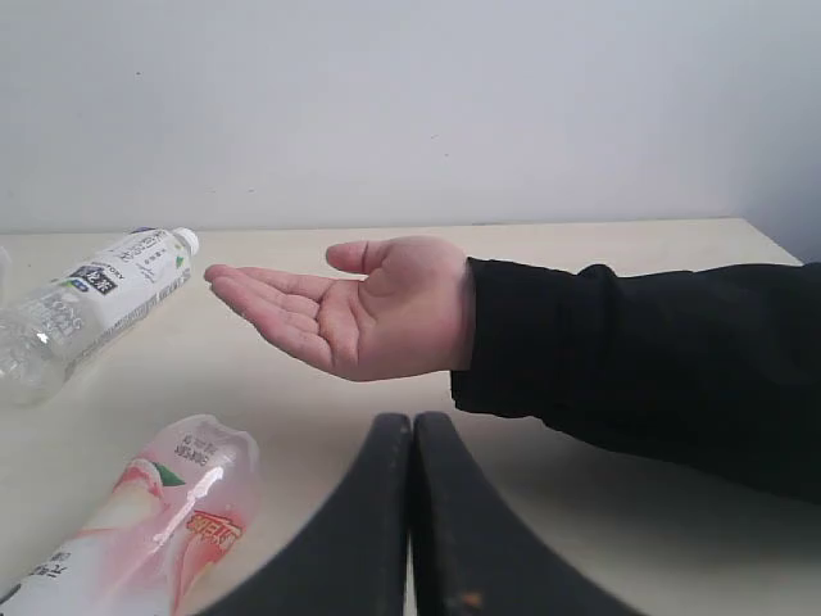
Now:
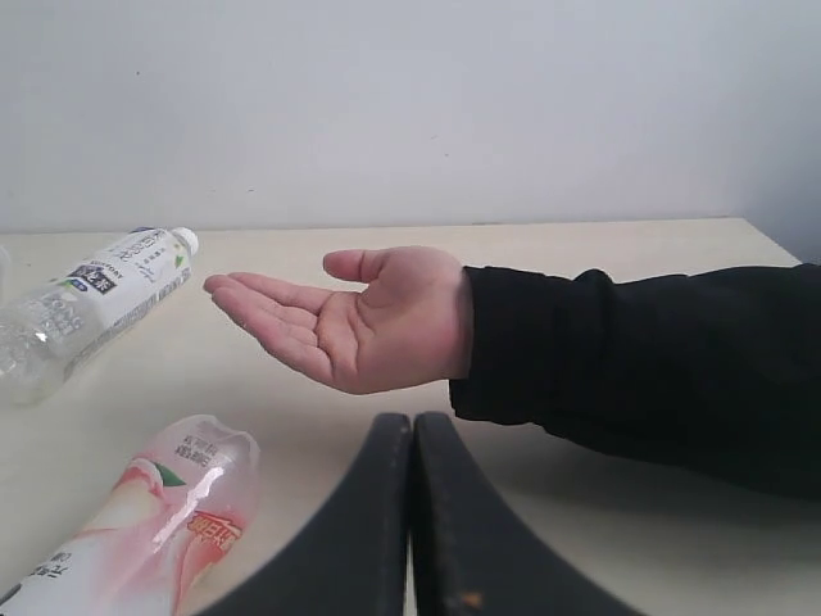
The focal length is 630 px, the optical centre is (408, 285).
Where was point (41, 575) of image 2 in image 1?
[41, 575]
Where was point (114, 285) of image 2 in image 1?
[115, 286]
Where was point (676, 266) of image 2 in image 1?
[679, 264]
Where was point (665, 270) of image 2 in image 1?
[669, 267]
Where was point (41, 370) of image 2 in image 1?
[42, 370]
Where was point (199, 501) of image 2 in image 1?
[198, 500]
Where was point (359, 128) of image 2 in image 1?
[360, 129]
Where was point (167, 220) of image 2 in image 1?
[166, 220]
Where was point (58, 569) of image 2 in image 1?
[57, 568]
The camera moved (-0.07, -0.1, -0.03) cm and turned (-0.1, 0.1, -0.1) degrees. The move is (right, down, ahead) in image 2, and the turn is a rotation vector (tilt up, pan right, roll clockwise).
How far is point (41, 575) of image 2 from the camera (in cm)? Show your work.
Match in image 1: (41, 575)
Lens distortion: small
With the camera's turn undone = (41, 575) rotated by (0.1, -0.1, 0.1) degrees = (39, 573)
Shift in x = 39 - 41 = -2 px, too small to triangulate
Depth by eye ≈ 23.6 cm
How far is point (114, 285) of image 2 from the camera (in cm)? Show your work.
Match in image 1: (115, 286)
Lens distortion: small
With the camera's turn undone = (115, 286) rotated by (0.1, -0.1, 0.1) degrees = (114, 284)
Shift in y = 284 - 285 = -1 px, too small to triangulate
Depth by eye ≈ 47.3 cm
